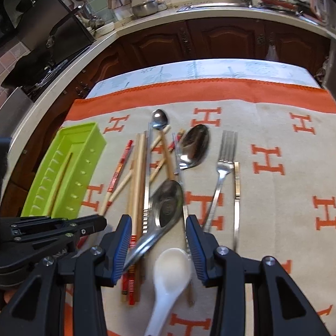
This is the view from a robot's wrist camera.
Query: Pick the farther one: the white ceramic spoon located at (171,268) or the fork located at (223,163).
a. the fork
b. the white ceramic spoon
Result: a
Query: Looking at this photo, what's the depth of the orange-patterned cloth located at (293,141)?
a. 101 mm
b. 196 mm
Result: b
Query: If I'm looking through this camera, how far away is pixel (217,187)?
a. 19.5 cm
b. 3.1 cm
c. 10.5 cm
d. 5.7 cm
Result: a
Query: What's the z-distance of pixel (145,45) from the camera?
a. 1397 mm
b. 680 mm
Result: b
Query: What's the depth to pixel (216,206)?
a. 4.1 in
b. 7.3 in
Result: b
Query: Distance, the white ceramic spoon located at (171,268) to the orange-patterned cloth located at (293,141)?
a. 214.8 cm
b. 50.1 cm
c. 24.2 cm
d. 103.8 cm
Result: c
